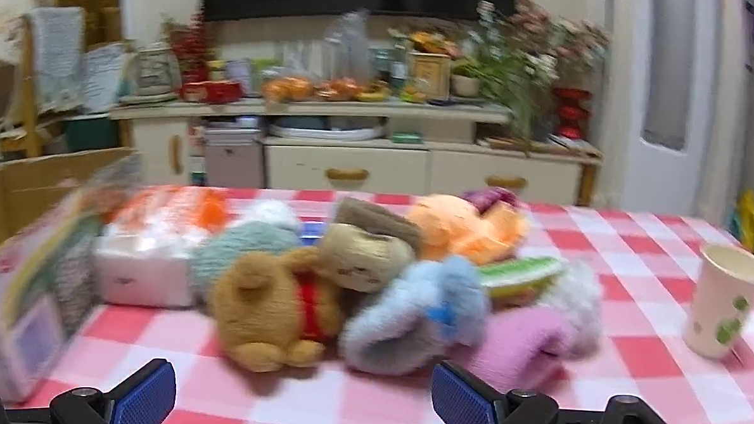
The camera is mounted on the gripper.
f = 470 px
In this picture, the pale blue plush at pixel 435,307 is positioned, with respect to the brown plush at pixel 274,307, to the right.
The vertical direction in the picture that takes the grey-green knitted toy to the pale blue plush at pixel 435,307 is down.
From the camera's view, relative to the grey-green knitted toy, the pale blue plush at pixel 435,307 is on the right.
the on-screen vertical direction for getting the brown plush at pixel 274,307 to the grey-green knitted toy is up
